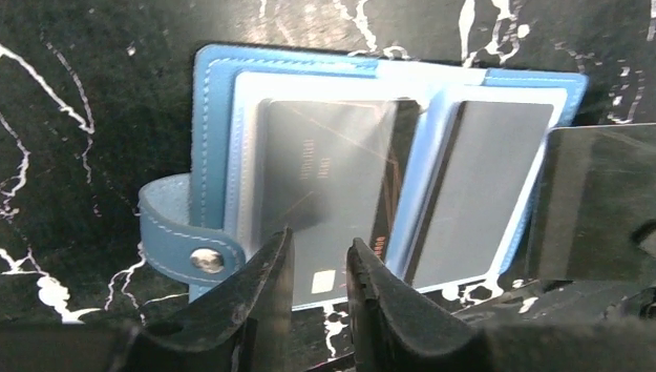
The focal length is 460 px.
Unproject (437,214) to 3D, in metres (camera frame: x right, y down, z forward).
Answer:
(0.044, 0.012, 0.183)

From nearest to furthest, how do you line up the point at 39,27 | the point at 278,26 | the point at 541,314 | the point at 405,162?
the point at 39,27
the point at 278,26
the point at 405,162
the point at 541,314

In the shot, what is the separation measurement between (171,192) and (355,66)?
72 millimetres

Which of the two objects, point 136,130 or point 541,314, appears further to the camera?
point 541,314

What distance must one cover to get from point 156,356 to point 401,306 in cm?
5.3

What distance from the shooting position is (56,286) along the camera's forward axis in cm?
15.0

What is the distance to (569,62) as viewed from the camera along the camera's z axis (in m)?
0.185

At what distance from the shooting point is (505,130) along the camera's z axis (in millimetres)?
177

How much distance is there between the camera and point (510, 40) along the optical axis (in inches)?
6.63

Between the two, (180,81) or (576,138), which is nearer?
(180,81)

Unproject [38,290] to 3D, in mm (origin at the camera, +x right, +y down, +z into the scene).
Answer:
(-96, 35, 149)

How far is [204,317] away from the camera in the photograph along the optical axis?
0.079 m

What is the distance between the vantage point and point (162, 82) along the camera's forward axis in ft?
0.430

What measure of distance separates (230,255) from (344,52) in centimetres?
7.4

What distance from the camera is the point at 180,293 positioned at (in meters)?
0.170

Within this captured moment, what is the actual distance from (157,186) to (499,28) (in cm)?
13.0

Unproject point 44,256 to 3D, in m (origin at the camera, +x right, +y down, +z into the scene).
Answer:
(-0.091, 0.023, 0.144)

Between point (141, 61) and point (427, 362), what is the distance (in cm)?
11.5

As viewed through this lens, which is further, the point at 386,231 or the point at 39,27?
the point at 386,231

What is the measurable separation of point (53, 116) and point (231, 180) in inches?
2.09

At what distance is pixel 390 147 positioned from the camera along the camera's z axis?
16.1 centimetres

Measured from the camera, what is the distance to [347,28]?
14.4 cm

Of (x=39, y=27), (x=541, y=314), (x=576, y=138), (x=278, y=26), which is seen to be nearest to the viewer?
(x=39, y=27)
